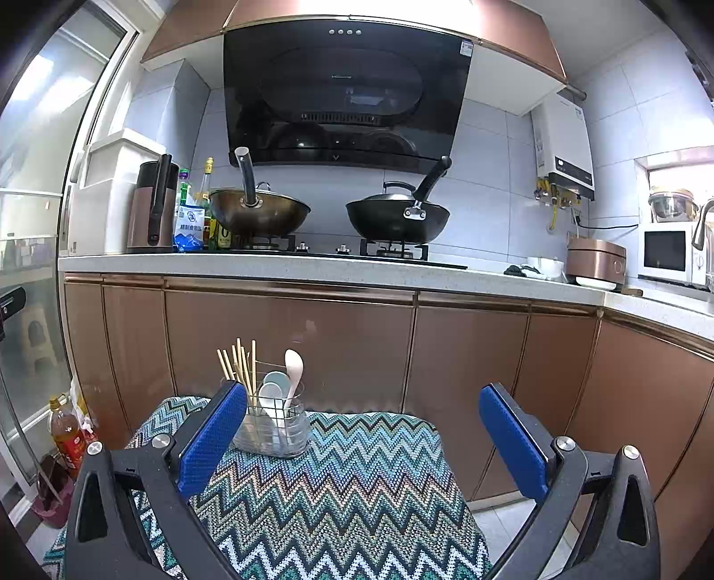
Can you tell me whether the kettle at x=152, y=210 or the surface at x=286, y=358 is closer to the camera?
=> surface at x=286, y=358
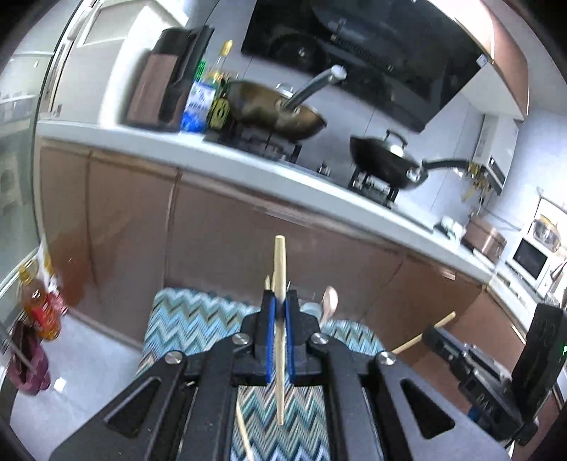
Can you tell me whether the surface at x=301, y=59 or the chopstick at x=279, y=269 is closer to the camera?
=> chopstick at x=279, y=269
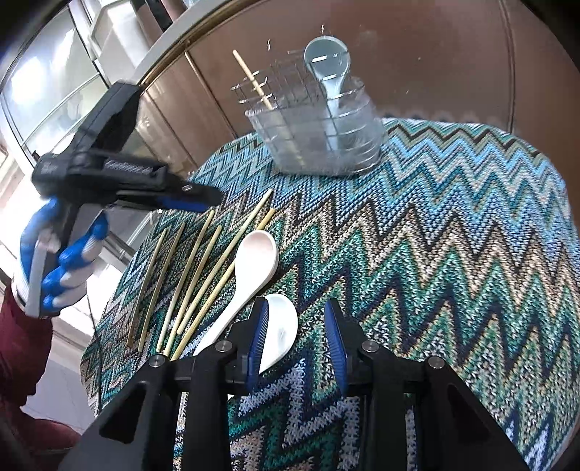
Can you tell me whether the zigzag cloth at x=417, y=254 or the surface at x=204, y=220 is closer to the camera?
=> zigzag cloth at x=417, y=254
